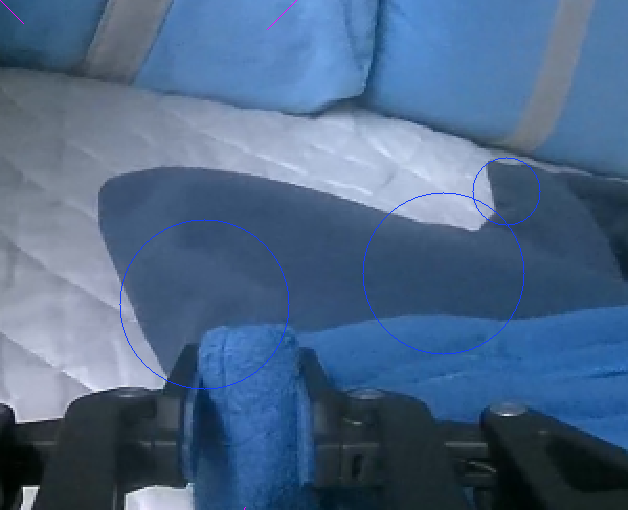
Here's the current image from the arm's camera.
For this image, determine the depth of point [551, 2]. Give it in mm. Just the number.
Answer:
517
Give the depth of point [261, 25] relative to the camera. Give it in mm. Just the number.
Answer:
412
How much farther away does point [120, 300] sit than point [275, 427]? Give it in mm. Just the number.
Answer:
141
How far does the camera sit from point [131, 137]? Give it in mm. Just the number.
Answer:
370
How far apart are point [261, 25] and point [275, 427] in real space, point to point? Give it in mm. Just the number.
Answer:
346
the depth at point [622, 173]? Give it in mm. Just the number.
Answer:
654
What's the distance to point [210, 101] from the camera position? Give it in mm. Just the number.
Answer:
439
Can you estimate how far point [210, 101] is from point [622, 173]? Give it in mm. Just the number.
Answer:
469
